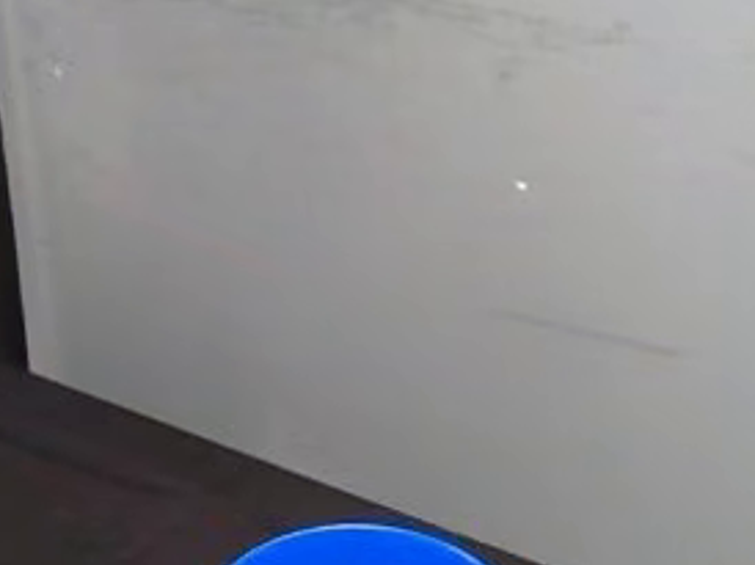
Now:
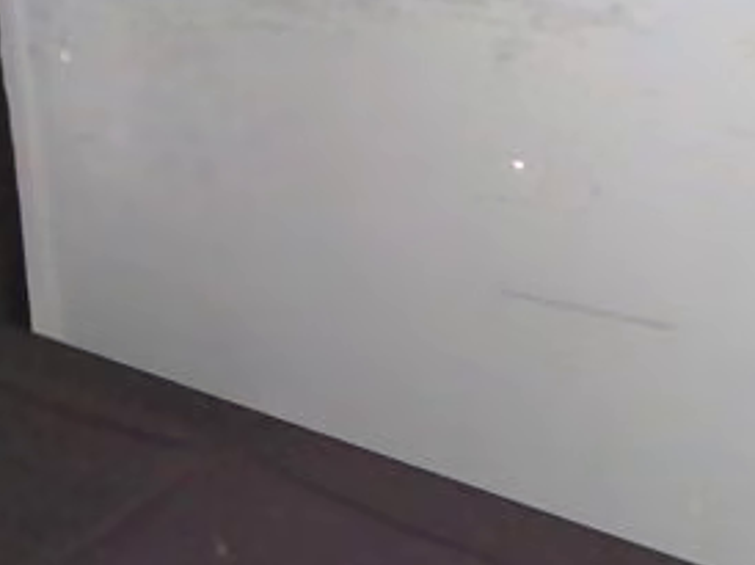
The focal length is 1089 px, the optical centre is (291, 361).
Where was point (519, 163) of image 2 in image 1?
[522, 185]
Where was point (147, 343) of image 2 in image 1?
[144, 363]
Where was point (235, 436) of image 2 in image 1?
[223, 483]
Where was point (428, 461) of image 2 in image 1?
[431, 487]
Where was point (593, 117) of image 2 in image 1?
[598, 138]
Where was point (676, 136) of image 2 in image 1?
[684, 158]
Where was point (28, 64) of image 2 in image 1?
[21, 81]
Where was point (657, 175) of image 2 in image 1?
[664, 197]
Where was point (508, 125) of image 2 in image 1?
[510, 145]
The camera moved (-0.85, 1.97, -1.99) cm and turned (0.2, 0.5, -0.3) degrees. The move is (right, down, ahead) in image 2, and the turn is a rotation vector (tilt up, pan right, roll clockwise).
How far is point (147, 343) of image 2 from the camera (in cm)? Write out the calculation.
In image 1: (144, 363)
Lens distortion: small
Without the rotation = (144, 363) rotated by (-0.2, -0.5, 0.3) degrees = (134, 366)
Shift in y = 366 - 343 = 23 px
Pixels from centre = 366 - 361 = 5 px
Depth = (focal length * move down - pixels from centre * move ahead) / shift = (1089 * 1.97 - 5 * (-1.99)) / 23 = (2145.33 - (-9.95)) / 23 = 2155.28 / 23 = 93.7 cm
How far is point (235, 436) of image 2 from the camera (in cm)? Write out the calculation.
In image 1: (223, 483)
Lens distortion: small
Without the rotation = (223, 483) rotated by (-0.2, -0.5, 0.3) degrees = (213, 487)
Shift in y = 487 - 436 = 51 px
Pixels from centre = 487 - 361 = 126 px
Depth = (focal length * move down - pixels from centre * move ahead) / shift = (1089 * 1.97 - 126 * (-1.99)) / 51 = (2145.33 - (-250.74)) / 51 = 2396.07 / 51 = 47.0 cm
